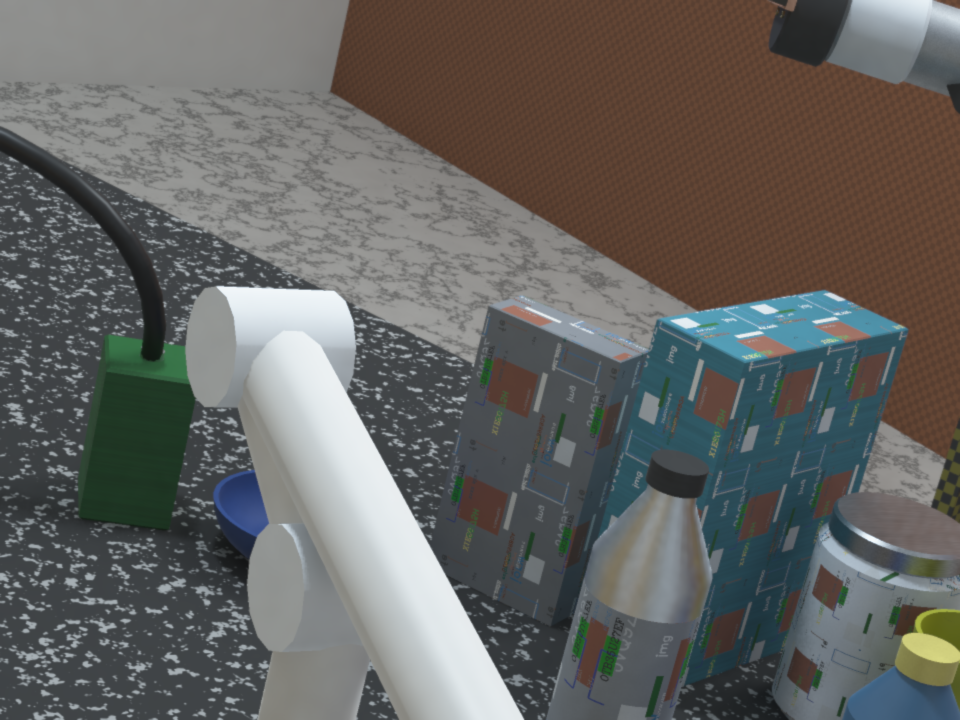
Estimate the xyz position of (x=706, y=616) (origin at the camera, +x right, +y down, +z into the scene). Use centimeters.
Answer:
(13.0, 14.8, 141.8)

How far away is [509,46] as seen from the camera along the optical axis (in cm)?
510.6

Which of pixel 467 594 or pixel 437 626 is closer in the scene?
pixel 437 626

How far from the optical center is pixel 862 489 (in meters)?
4.021

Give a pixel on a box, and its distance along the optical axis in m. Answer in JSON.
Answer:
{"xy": [762, 446], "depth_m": 1.387}

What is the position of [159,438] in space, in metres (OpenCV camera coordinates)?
(-0.188, 0.046, 1.444)

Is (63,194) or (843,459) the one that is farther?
(63,194)

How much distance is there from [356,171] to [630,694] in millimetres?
3858

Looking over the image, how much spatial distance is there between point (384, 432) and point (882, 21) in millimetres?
436

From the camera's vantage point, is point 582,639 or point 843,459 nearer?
point 582,639

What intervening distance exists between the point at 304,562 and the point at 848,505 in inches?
18.23

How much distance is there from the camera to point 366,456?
104.2 centimetres

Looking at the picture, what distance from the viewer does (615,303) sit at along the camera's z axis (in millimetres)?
4636

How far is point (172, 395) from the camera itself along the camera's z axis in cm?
143.5

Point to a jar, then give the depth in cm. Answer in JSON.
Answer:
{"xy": [864, 599], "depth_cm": 137.2}

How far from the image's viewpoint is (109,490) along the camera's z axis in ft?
4.761

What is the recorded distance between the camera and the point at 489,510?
147.3cm

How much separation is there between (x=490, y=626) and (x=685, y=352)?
0.697ft

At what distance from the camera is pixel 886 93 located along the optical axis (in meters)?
4.316
